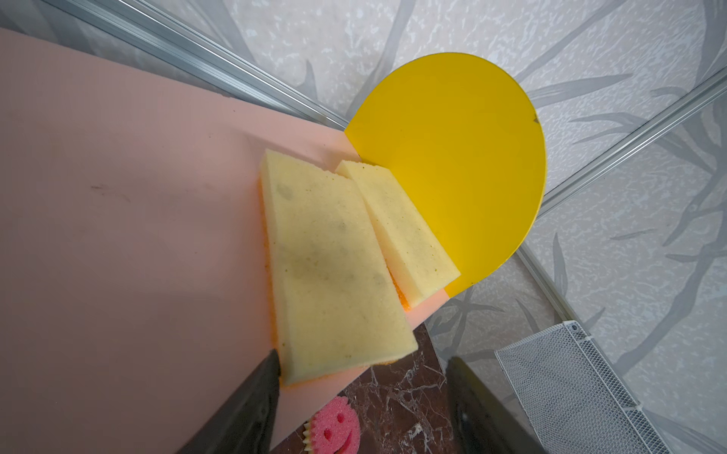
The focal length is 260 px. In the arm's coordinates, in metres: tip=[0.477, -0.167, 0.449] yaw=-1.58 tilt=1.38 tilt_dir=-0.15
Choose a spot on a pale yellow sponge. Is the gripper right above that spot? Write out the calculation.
Pale yellow sponge: at (422, 268)
Where the gripper would land: (317, 399)
Gap right in the image ≈ 0.061 m
Gap up in the image ≈ 0.084 m
Image right, in the arm's axes = (cos(yaw), sin(yaw)) = (cos(-1.58), sin(-1.58)) = (-0.009, -1.000)
Image up, in the arm's axes = (-sin(yaw), cos(yaw)) = (1.000, -0.009)
Move = gap right × image right + gap up × image up = 0.061 × (-0.009, -1.000) + 0.084 × (1.000, -0.009) = (0.083, -0.062) m
New position = tip + move = (0.477, -0.167) + (0.083, -0.062) = (0.560, -0.229) m
Length of the move = √(0.083² + (-0.062)²) = 0.104 m
Lined up (within 0.02 m)? 0.104 ≥ 0.02, so no
